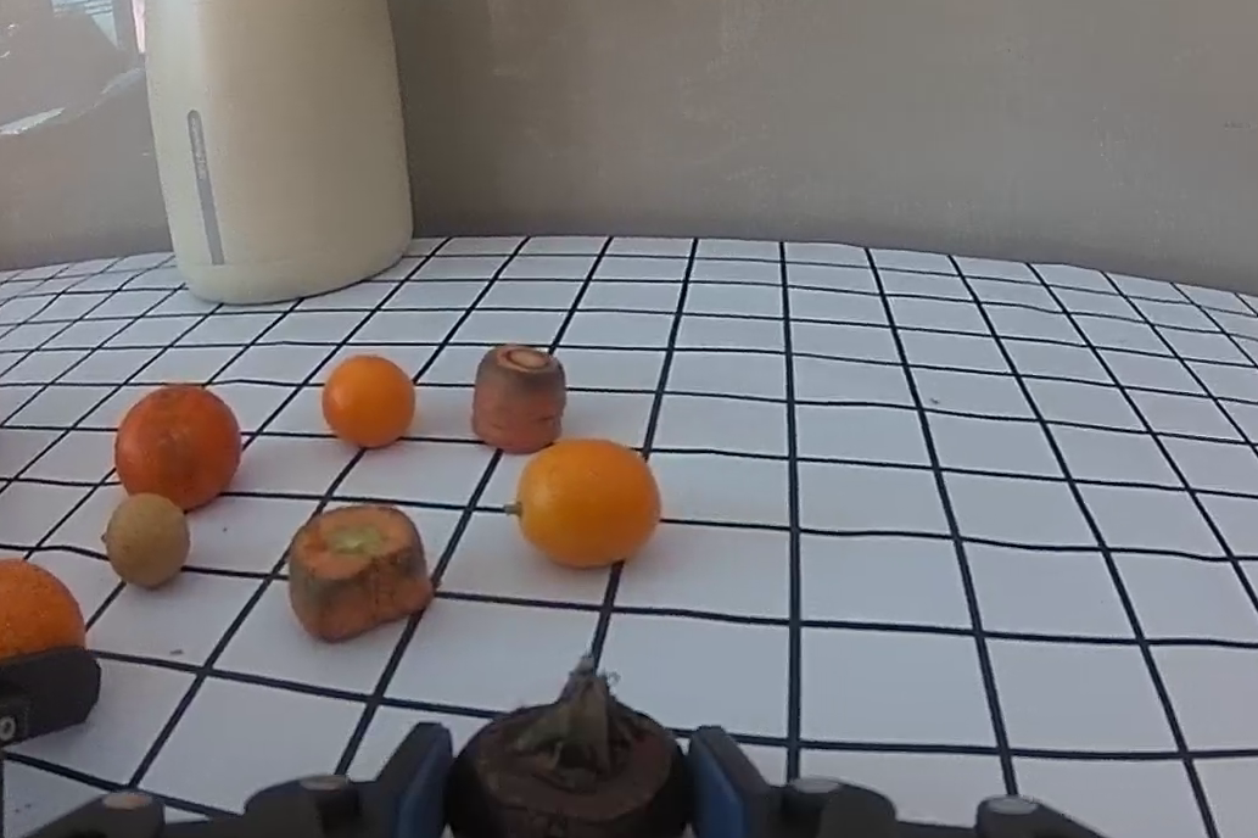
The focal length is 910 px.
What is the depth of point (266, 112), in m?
0.380
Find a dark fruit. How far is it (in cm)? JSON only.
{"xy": [564, 799], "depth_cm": 12.7}
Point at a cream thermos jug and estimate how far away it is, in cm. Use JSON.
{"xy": [273, 62], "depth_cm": 36.9}
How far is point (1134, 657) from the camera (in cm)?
19.8
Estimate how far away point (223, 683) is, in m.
0.211
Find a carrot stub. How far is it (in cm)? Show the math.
Pixel: (361, 574)
Edge pixels: (291, 587), (424, 553)
Size in the image = √((424 - 291)² + (587 - 553)²) = 137 px
Physical size ≈ 3.4 cm
Distance = focal length × physical size / size in the image = 910 × 3.4 / 137 = 22.6 cm
